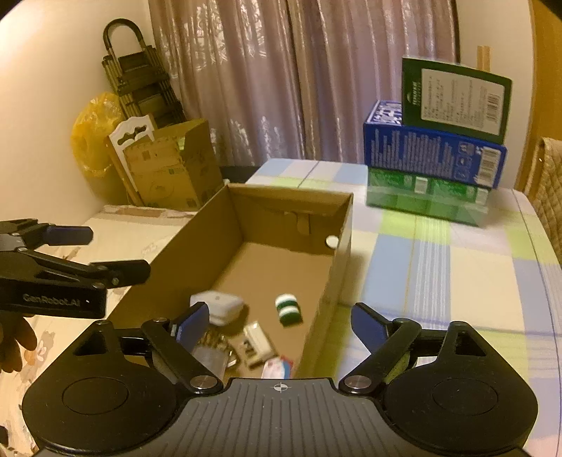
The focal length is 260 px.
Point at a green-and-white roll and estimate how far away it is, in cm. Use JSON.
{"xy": [285, 303], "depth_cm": 38.0}
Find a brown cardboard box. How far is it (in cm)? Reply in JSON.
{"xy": [176, 172], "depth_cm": 110.7}
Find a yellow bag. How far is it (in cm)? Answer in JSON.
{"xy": [102, 115], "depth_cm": 106.8}
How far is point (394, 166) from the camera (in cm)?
45.0
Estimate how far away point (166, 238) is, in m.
1.04
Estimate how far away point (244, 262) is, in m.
0.47
